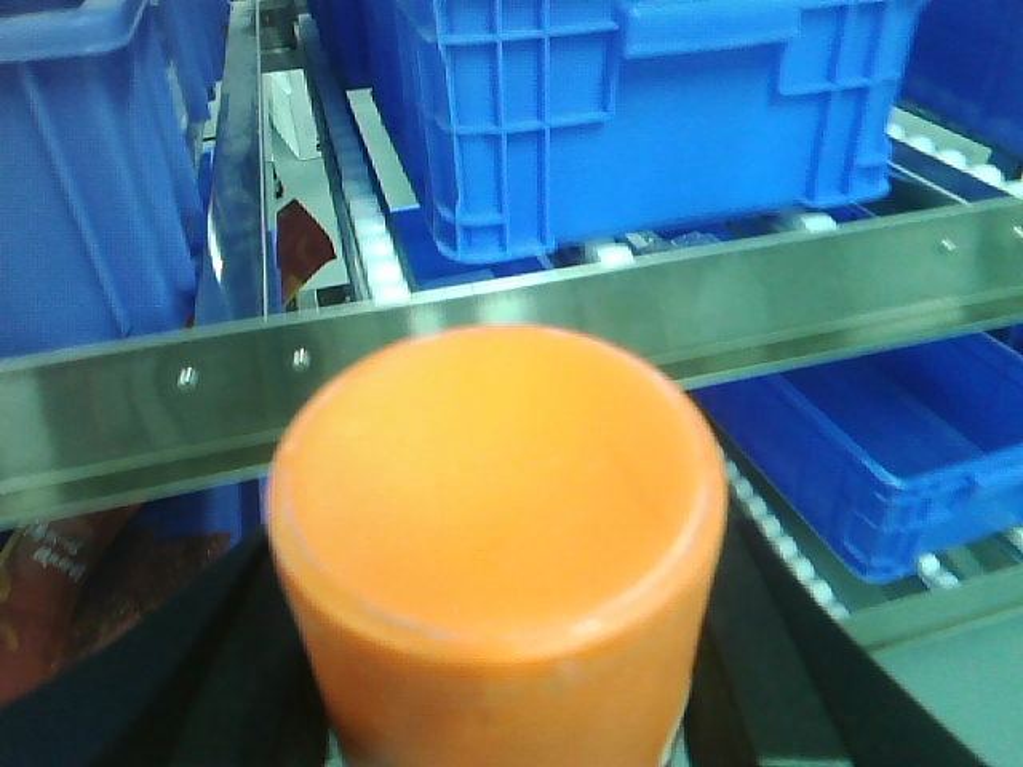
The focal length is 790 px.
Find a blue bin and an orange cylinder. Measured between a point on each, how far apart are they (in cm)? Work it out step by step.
Blue bin: at (892, 448), depth ≈ 98.6 cm
Orange cylinder: at (499, 496), depth ≈ 7.9 cm
Difference across the image ≈ 51.1 cm
Depth difference = 98.6 - 7.9 = 90.7 cm
Distance = √(difference across the image² + depth difference²) = √(51.1² + 90.7²) = 104.1 cm
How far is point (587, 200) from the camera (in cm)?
50.0
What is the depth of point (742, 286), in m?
0.496
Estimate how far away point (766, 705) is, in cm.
7.3
